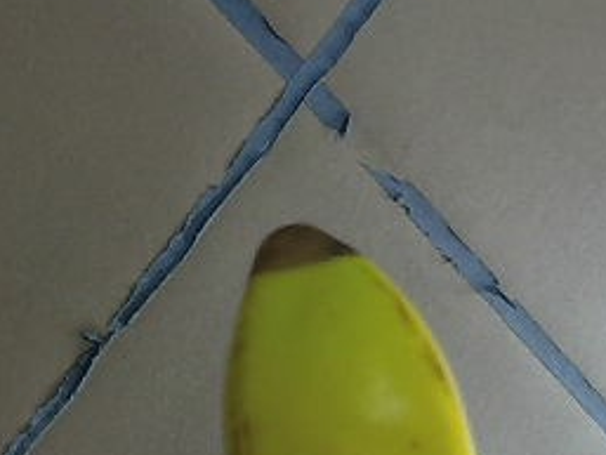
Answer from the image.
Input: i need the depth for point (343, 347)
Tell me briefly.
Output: Point (343, 347) lies at roughly 157 millimeters from the camera.
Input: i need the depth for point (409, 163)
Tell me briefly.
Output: Point (409, 163) lies at roughly 405 millimeters from the camera.
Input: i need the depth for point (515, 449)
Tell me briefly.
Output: Point (515, 449) lies at roughly 464 millimeters from the camera.
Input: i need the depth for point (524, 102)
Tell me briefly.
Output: Point (524, 102) lies at roughly 431 millimeters from the camera.
